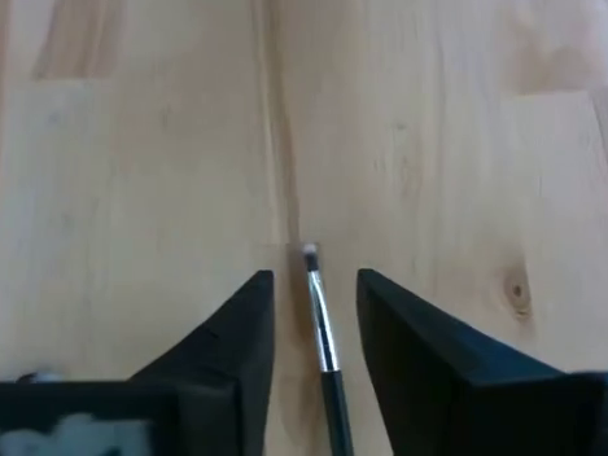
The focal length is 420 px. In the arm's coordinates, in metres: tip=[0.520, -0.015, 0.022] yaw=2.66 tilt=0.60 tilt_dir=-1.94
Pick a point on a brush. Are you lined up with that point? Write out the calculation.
Brush: at (329, 365)
Going straight down, the gripper lands at: (322, 295)
Offset right in the image ~ 0.002 m
Offset up in the image ~ -0.021 m
Image right, in the arm's axes = (cos(yaw), sin(yaw)) = (cos(2.66), sin(2.66)) = (-0.886, 0.463)
Image up, in the arm's axes = (-sin(yaw), cos(yaw)) = (-0.463, -0.886)
Move = offset right * image right + offset up * image up = 0.002 * (-0.886, 0.463) + (-0.021) * (-0.463, -0.886) = (0.008, 0.020) m
Target = tip + move = (0.520, -0.015) + (0.008, 0.020) = (0.528, 0.005) m
Length of the move = sqrt(0.008**2 + 0.020**2) = 0.022 m
Lined up (within 0.02 m)? 0.022 >= 0.02, so no
